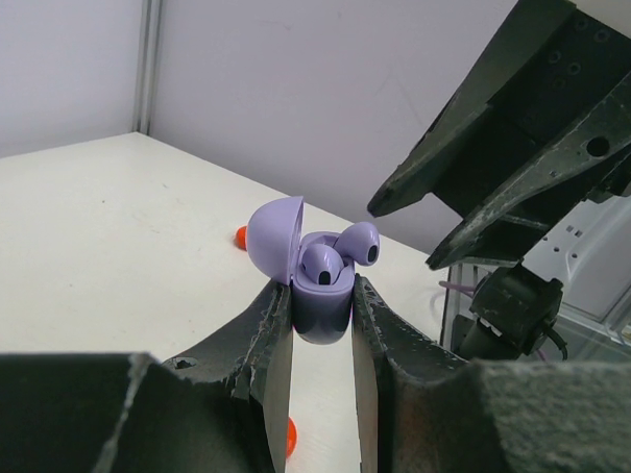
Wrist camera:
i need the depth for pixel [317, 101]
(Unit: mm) 768
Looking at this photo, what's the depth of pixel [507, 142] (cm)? 19.3
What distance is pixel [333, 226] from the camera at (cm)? 74.5
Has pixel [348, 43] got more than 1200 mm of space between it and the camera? No.
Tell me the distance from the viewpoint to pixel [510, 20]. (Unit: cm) 17.3
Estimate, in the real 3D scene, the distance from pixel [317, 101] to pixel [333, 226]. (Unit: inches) 9.4
